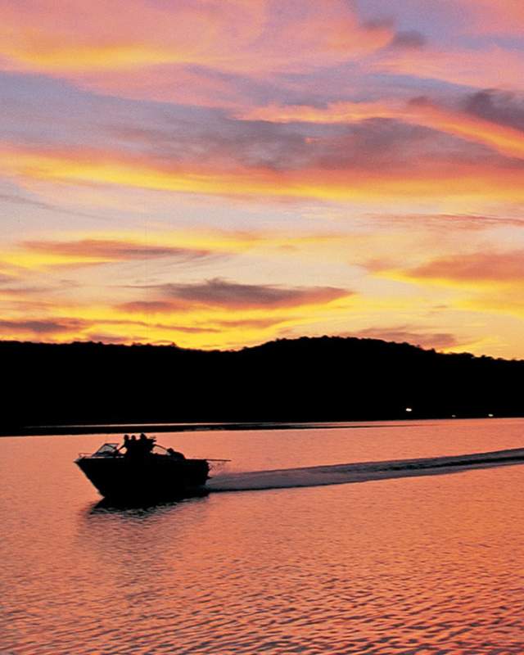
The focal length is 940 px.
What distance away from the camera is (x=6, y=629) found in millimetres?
27469

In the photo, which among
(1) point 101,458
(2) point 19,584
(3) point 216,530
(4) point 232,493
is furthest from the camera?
(4) point 232,493

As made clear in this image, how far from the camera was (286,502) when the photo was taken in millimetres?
65875

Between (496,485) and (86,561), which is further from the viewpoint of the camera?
(496,485)

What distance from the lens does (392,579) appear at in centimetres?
3506

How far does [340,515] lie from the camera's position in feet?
188

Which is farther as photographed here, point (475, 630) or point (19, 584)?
point (19, 584)

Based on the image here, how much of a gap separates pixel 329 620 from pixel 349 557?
12676mm

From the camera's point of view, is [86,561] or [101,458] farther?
[101,458]

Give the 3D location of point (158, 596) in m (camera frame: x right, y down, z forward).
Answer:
(-3.57, 9.26, 32.38)

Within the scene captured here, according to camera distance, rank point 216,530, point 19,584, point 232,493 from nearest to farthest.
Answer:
1. point 19,584
2. point 216,530
3. point 232,493

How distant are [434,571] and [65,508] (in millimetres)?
33955

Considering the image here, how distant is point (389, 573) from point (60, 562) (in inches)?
559

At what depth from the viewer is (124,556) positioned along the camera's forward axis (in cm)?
4219

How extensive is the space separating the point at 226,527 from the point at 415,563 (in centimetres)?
1546

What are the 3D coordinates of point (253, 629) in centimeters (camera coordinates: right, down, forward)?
(-25, 870, 2709)

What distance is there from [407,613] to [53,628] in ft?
34.9

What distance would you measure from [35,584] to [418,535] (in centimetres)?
2111

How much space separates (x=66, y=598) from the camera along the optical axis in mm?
32062

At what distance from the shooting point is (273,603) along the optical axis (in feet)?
101

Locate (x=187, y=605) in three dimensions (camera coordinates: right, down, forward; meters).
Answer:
(-2.45, 9.08, 30.72)

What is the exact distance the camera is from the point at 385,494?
233 feet

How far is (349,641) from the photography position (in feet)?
83.0
